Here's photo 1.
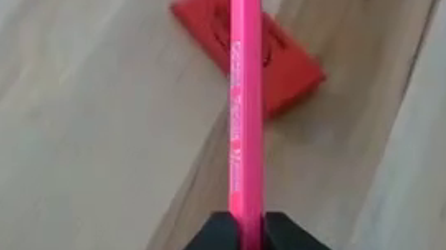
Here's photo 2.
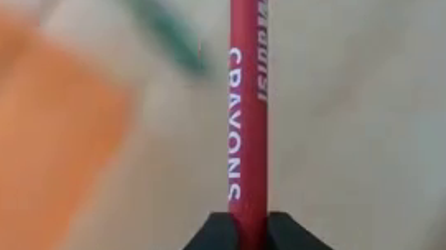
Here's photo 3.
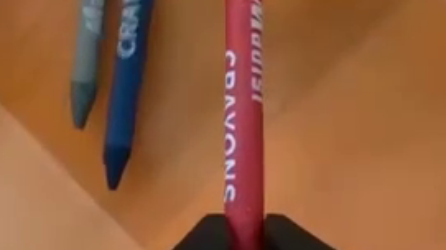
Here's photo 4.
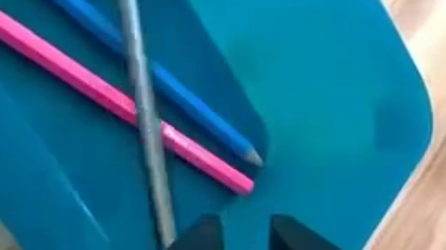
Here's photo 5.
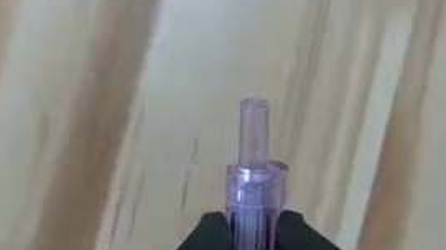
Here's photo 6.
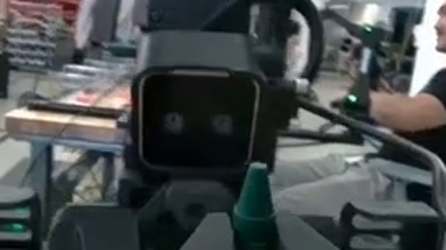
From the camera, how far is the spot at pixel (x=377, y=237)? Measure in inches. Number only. 8.2
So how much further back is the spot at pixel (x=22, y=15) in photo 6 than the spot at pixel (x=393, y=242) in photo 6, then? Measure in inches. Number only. 181.7
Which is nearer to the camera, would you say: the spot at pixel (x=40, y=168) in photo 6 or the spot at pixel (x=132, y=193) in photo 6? spot at pixel (x=132, y=193) in photo 6
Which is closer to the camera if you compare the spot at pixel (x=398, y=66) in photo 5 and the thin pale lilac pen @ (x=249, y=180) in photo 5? thin pale lilac pen @ (x=249, y=180) in photo 5
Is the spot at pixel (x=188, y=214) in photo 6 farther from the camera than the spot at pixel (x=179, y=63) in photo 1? Yes.
